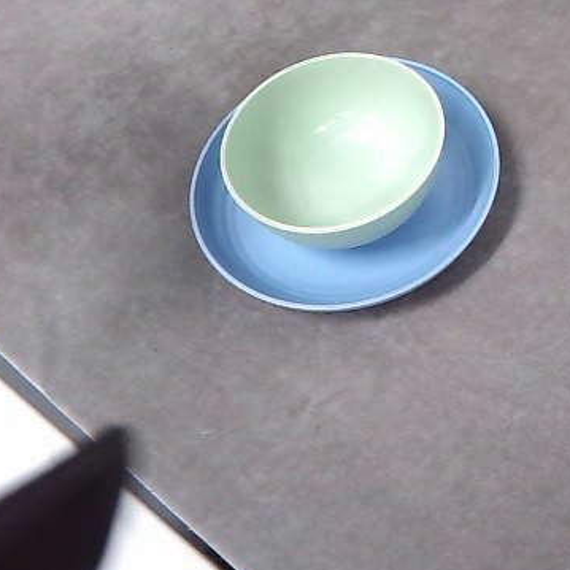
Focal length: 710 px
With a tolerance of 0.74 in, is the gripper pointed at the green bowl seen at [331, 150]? nope
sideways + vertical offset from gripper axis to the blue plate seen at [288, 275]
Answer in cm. left by 5.2 cm, down by 8.7 cm
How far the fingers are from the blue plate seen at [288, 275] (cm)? 32.0 cm
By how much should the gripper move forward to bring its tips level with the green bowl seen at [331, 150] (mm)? 368 mm
